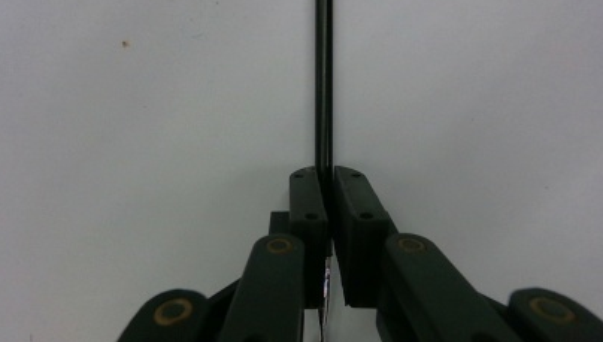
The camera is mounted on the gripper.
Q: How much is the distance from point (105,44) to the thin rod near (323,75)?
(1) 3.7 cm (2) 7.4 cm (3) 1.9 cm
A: 2
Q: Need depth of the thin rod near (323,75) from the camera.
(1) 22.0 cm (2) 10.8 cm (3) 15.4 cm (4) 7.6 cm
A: 2
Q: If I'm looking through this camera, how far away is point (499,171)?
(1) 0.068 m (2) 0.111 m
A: 2
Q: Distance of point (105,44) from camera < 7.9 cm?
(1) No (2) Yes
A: 1
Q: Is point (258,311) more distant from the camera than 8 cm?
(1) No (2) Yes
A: 1
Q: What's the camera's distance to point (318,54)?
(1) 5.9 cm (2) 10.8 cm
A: 2
